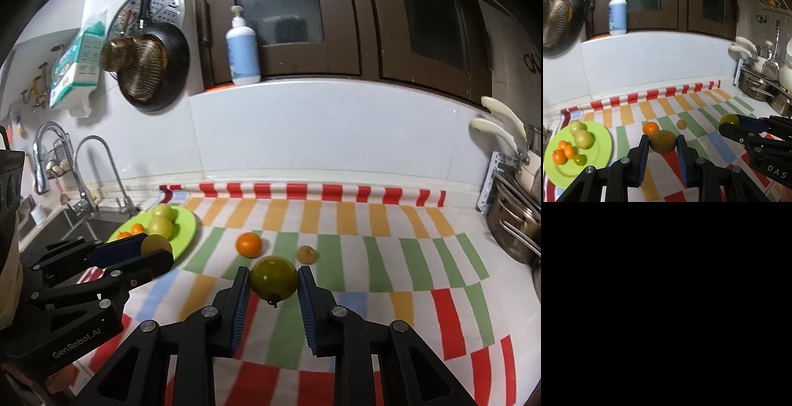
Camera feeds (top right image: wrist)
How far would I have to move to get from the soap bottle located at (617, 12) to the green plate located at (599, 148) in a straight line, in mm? 398 mm
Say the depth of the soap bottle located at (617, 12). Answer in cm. 27.6 cm
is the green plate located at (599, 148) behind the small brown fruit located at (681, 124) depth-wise nope
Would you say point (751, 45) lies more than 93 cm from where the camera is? nope
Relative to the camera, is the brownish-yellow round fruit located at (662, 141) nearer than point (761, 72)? yep
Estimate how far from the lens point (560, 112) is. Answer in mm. 310 mm
